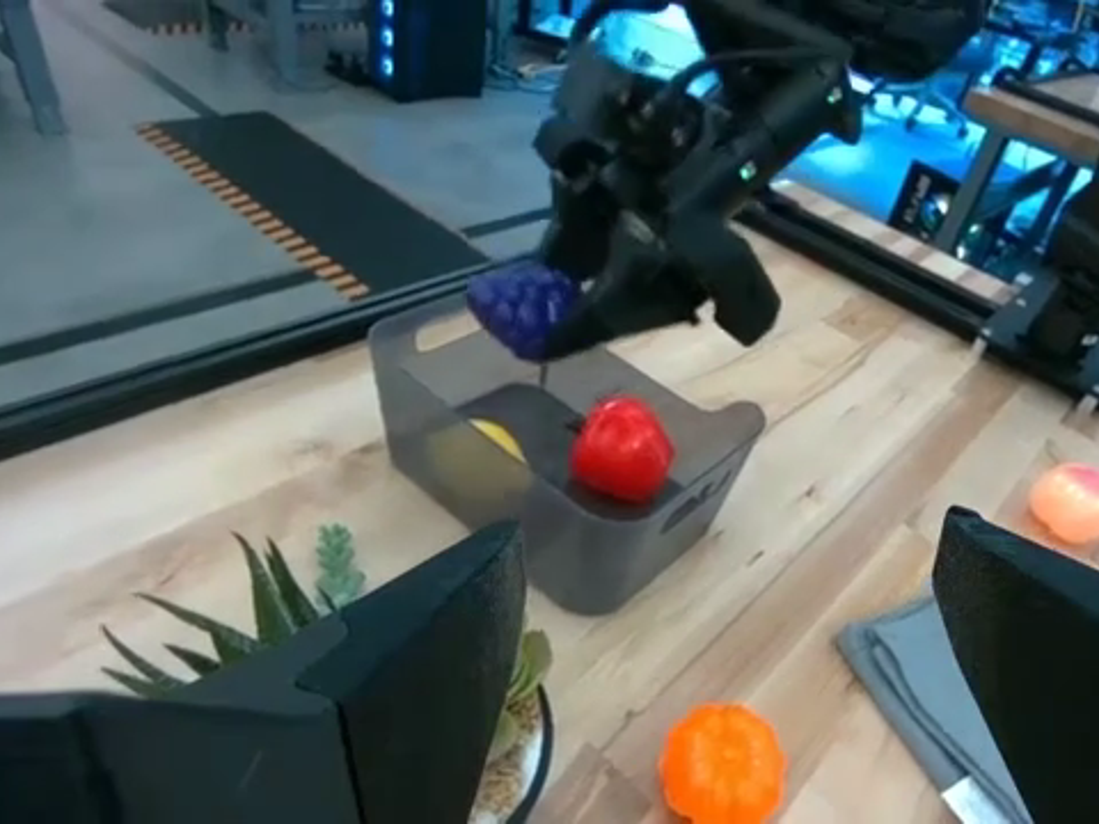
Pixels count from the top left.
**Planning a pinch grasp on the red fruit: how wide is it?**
Around 57 mm.

